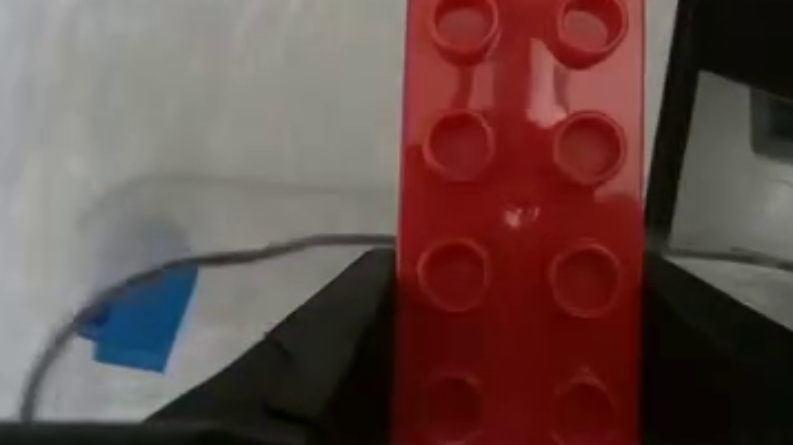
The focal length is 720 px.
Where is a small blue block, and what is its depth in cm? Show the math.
Position in the image: (132, 332)
Opposite edges: (133, 294), (169, 353)
Size in pixels = √((169 − 133)² + (353 − 294)²) = 69 px
Real size ≈ 2.0 cm
Distance = focal length × real size / size in pixels = 720 × 2.0 / 69 = 20.9 cm
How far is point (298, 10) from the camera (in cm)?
24.0
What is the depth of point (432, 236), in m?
0.091
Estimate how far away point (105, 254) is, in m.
0.228
